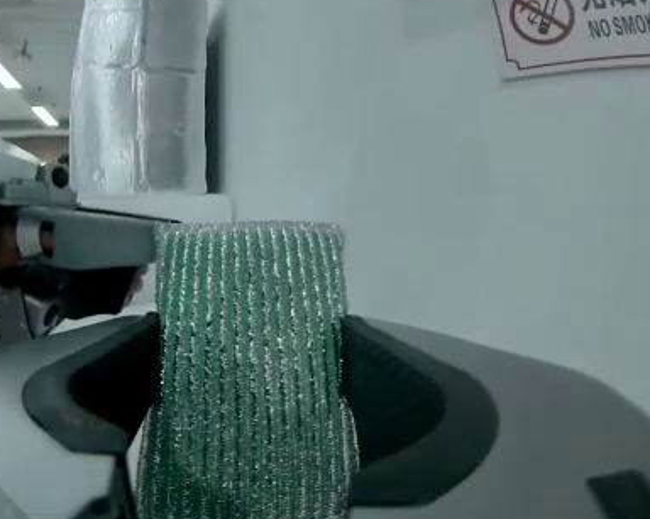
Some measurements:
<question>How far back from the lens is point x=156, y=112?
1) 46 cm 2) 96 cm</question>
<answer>1</answer>
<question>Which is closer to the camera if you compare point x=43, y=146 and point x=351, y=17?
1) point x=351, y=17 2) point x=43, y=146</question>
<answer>1</answer>
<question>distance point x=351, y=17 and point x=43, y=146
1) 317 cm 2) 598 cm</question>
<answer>2</answer>
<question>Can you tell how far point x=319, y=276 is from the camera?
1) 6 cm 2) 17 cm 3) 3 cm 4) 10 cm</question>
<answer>4</answer>
